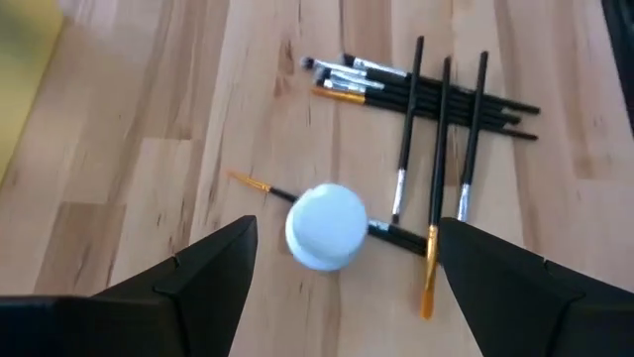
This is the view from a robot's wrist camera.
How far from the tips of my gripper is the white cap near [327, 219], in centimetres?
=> 0.9 cm
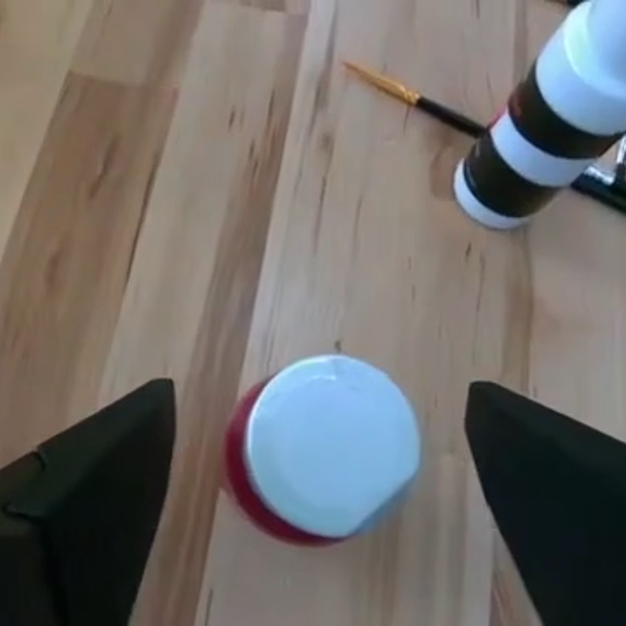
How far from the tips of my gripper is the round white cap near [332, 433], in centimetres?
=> 2.5 cm
